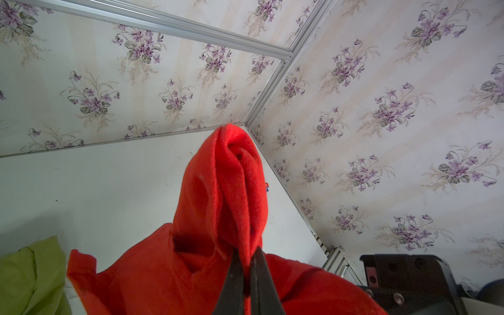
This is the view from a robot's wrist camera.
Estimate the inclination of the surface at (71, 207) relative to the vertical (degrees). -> 90°
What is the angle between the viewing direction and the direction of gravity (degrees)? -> 47°
